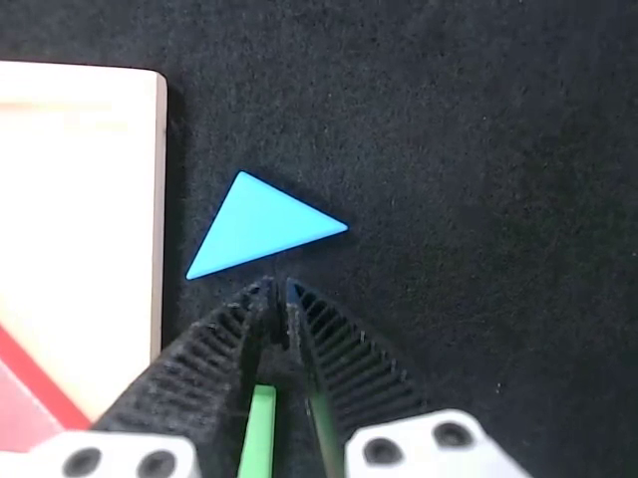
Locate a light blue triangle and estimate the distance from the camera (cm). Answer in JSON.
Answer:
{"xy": [261, 224], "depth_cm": 12.5}

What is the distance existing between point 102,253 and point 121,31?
0.07m

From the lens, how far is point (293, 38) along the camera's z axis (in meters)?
0.13

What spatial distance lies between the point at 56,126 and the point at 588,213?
0.520 ft

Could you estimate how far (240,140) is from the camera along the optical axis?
0.13 m

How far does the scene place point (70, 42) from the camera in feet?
0.43

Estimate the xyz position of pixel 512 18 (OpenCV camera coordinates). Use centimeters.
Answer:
(5.3, -6.4, 13.1)

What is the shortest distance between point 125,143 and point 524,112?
0.12 metres

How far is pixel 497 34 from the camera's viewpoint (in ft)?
0.43

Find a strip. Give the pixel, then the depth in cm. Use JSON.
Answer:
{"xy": [260, 429], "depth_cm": 13.1}

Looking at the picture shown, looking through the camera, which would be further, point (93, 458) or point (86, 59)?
point (86, 59)

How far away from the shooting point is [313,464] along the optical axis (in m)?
0.14

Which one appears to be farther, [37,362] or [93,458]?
[37,362]

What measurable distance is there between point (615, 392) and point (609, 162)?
0.07m

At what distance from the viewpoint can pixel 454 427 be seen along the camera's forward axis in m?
0.08

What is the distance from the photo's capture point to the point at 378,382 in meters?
0.09

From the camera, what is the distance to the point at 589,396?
0.454 feet

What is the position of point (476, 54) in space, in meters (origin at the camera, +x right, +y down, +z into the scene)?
(0.043, -0.054, 0.131)
